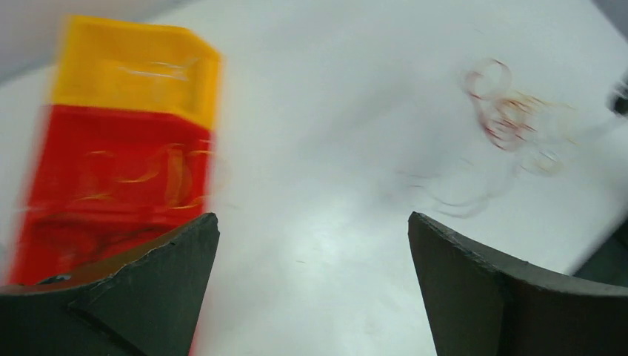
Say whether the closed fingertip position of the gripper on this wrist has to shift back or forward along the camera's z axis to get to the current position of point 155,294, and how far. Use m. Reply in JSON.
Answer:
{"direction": "back", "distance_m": 0.060}

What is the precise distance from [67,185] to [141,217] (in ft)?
0.366

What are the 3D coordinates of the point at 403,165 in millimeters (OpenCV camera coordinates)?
(134, -27, 511)

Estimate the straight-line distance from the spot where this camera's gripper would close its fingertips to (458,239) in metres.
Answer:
0.065

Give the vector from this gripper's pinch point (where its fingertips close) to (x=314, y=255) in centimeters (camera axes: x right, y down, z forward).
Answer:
(-0.7, 8.7, 31.0)

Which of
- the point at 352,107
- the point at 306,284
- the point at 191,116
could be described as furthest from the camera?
the point at 352,107

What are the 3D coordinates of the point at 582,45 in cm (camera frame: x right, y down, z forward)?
(52.7, -27.5, 62.6)

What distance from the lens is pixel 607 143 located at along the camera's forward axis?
1.901ft

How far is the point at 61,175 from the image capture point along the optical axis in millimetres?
362

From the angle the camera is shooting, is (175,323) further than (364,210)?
No

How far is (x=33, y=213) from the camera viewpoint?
326mm

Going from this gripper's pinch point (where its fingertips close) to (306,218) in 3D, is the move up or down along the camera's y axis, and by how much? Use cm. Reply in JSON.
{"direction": "down", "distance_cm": 3.5}

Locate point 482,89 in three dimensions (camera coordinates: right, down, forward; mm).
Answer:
(293, -168, 567)

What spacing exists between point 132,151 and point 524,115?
647mm

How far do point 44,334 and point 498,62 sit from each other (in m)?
0.700

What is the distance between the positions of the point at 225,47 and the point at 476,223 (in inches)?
19.33

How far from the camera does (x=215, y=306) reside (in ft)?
1.394

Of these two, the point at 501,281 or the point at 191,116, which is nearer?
the point at 501,281

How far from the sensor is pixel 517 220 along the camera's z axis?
0.517 metres

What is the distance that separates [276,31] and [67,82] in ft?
1.001

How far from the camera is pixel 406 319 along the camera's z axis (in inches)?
17.98

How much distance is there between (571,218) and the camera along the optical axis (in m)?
0.531

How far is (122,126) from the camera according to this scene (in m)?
0.384

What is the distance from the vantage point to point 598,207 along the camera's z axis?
543mm

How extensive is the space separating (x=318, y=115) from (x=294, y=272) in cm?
24.4

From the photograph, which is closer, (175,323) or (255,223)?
(175,323)

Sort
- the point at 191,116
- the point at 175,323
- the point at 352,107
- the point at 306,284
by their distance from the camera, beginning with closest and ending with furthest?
the point at 175,323 < the point at 191,116 < the point at 306,284 < the point at 352,107
